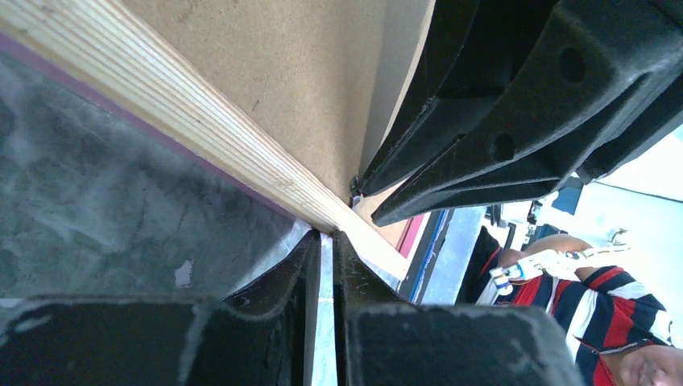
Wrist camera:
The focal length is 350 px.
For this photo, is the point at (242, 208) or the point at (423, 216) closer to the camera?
point at (242, 208)
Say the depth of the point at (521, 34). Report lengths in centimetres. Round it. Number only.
10
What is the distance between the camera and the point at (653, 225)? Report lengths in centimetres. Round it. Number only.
224
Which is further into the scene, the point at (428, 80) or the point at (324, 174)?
point at (324, 174)
